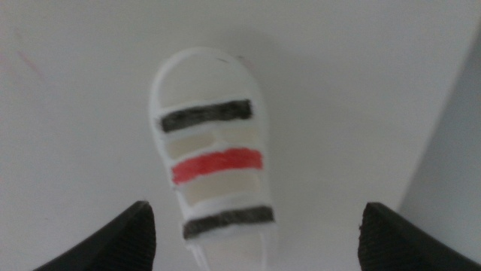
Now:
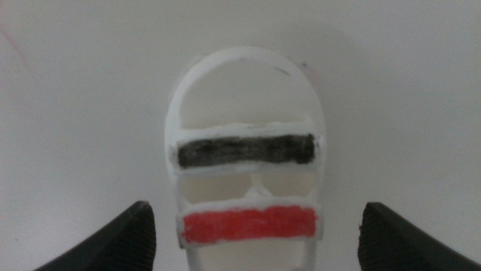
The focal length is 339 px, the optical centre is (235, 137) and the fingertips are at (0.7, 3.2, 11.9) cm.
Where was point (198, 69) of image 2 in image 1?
[166, 67]
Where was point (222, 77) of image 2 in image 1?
[181, 72]
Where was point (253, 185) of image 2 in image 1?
[215, 139]
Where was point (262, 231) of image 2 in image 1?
[224, 165]
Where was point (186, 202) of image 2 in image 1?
[172, 159]
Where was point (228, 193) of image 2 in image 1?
[199, 146]
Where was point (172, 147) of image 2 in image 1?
[156, 118]
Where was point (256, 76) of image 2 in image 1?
[204, 68]
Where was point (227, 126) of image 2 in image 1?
[191, 101]
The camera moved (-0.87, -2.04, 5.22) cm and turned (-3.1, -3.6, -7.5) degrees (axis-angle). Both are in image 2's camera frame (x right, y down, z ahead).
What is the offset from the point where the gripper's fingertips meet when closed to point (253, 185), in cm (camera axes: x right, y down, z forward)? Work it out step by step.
Match in image 1: (215, 139)
Lens distortion: small
Corrected for the turn = (215, 139) rotated by (3.1, 3.6, 7.5) degrees = (237, 119)
Disparity in y = 119 - 185 = -66 px
Pixels from centre = 119 - 137 = -18 px
Depth = (focal length * move down - pixels from centre * move ahead) / disparity = (339 * (-2.04) - (-18) * 5.22) / (-66) = (-691.56 - (-93.96)) / (-66) = -597.6 / (-66) = 9.1 cm
Right of the camera = (x - centre x) * depth / focal length = (253 - 235) * 9.1 / 339 = 0.5 cm
Down from the camera = (y - centre y) * depth / focal length = (185 - 137) * 9.1 / 339 = 1.3 cm
Offset = (right, down, depth) - fingertips = (0.5, 1.3, 9.1) - (0.7, 3.2, 11.9) = (-0.2, -1.9, -2.8) cm
If I closed now, would that point be between the fingertips? no
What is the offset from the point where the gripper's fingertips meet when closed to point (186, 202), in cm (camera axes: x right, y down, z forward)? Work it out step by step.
Match in image 1: (172, 159)
Lens distortion: small
Corrected for the turn = (172, 159) rotated by (3.1, 3.6, 7.5) degrees = (193, 134)
Disparity in y = 134 - 202 = -68 px
Pixels from centre = 134 - 137 = -3 px
Depth = (focal length * move down - pixels from centre * move ahead) / disparity = (339 * (-2.04) - (-3) * 5.22) / (-68) = (-691.56 - (-15.66)) / (-68) = -675.9 / (-68) = 9.9 cm
Right of the camera = (x - centre x) * depth / focal length = (186 - 235) * 9.9 / 339 = -1.4 cm
Down from the camera = (y - centre y) * depth / focal length = (202 - 137) * 9.9 / 339 = 1.9 cm
Offset = (right, down, depth) - fingertips = (-1.4, 1.9, 9.9) - (0.7, 3.2, 11.9) = (-2.1, -1.3, -2.0) cm
If I closed now, would that point be between the fingertips? no
